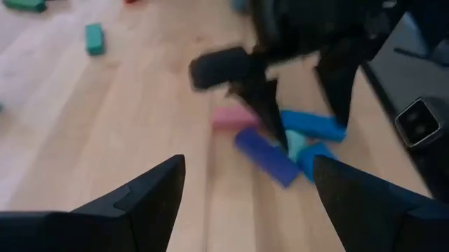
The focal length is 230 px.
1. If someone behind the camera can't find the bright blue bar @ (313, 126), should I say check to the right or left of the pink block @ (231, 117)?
right
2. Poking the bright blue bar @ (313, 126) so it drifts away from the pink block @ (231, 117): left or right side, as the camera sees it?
left
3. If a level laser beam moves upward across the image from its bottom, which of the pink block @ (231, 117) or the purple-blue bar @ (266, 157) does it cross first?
the purple-blue bar
